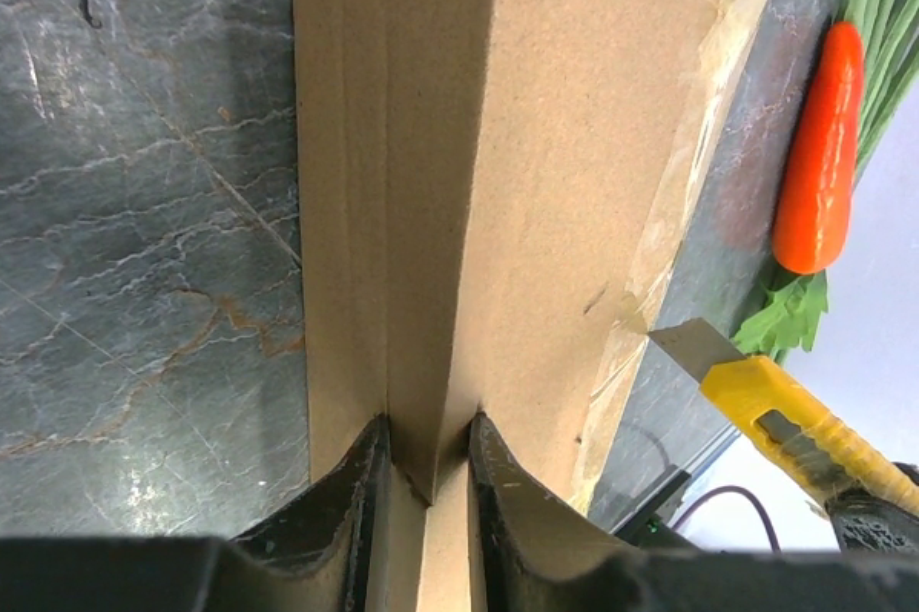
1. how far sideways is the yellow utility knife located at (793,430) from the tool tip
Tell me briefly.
From here, 9.7 cm to the right.
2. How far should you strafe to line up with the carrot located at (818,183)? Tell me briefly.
Around 23.5 cm to the right.
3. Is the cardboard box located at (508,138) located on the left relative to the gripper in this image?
No.
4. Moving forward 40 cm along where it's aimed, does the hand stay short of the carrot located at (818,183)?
No.
